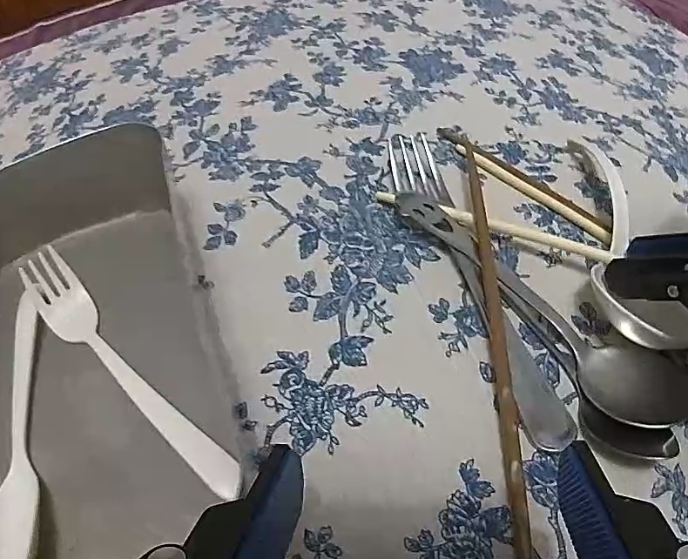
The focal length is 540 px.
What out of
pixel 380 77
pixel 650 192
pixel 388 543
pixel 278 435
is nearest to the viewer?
pixel 388 543

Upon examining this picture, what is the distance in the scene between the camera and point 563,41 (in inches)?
17.04

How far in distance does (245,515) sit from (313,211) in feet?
0.64

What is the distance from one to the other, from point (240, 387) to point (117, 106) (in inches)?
10.86

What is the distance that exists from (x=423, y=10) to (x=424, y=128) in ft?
0.77

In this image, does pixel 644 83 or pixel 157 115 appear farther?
pixel 644 83

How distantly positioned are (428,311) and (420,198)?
6.9cm

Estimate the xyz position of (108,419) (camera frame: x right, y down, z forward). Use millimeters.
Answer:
(-95, 52, 192)

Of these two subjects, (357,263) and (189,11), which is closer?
(357,263)

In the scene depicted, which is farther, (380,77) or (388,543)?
(380,77)

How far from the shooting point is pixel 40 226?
0.837ft

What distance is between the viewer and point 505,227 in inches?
9.93

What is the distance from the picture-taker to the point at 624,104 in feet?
1.15

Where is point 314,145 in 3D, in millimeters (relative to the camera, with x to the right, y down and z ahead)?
(-19, -79, 312)

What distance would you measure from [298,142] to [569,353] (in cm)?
19.9

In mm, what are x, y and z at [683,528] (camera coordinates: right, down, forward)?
(118, 89, 147)

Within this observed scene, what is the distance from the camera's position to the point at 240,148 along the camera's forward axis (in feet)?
1.03

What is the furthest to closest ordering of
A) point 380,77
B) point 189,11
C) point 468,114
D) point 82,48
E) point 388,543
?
point 189,11, point 82,48, point 380,77, point 468,114, point 388,543

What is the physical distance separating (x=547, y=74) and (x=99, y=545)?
41.7 centimetres

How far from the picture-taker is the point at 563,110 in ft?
1.11

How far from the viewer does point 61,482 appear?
6.87 inches

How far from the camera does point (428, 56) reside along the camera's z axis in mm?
397

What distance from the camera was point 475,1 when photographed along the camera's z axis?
0.50 m
